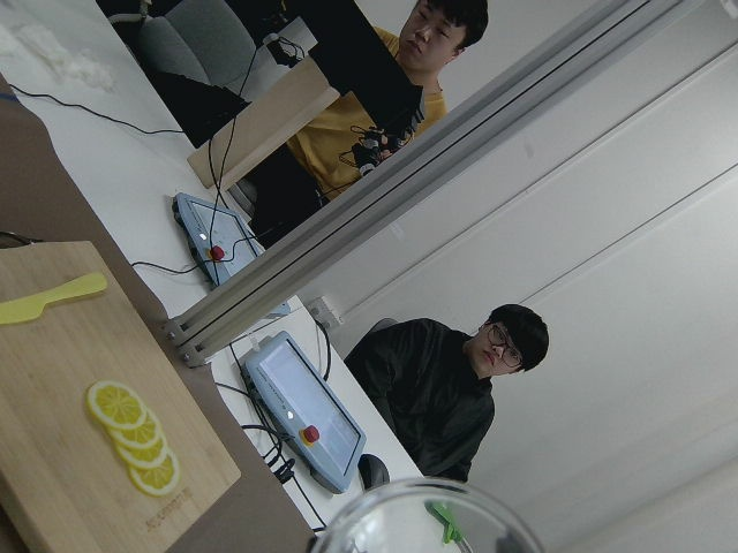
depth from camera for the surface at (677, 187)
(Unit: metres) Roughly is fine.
About 2.3 m.

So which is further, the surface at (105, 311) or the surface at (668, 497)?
The surface at (668, 497).

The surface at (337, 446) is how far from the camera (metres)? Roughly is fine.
About 1.0 m.

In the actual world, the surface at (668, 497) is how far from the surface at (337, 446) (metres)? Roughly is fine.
About 1.8 m.

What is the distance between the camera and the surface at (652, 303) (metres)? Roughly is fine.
About 2.4 m.

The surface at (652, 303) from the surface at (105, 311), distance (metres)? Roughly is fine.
About 2.4 m.

